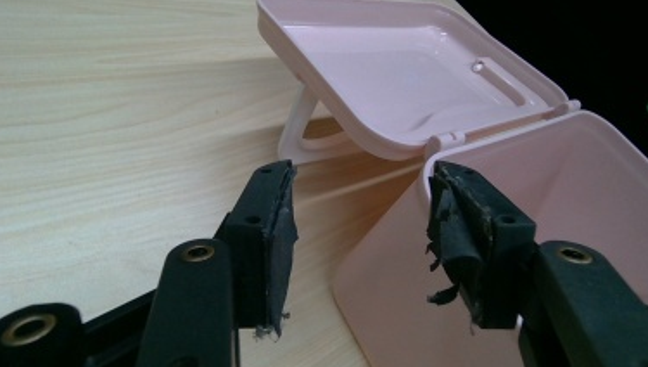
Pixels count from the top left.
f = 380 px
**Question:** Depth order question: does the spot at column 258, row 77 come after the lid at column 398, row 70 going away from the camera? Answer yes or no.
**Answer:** yes

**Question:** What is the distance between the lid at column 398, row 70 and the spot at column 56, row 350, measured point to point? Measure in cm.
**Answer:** 28.0 cm

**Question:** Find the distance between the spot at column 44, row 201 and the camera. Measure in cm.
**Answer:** 22.5 cm

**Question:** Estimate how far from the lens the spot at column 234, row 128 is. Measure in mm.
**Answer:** 309 mm

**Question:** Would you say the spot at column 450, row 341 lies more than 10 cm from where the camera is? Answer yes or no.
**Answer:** yes

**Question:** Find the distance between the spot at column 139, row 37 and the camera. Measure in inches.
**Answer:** 12.9 in

